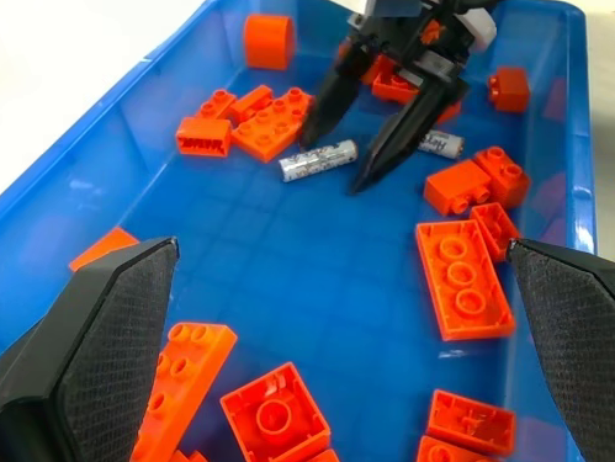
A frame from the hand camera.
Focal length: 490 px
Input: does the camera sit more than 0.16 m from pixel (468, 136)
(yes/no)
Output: Yes.
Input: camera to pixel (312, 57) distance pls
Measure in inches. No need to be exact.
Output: I'd estimate 14 in.
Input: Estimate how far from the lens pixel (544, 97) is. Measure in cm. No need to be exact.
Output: I'd say 27 cm.
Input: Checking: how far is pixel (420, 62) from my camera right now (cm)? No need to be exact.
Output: Approximately 24 cm.
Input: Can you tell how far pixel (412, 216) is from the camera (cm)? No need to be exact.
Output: It's roughly 26 cm from the lens.
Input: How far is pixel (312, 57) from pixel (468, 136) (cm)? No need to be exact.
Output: Best guess: 14 cm.
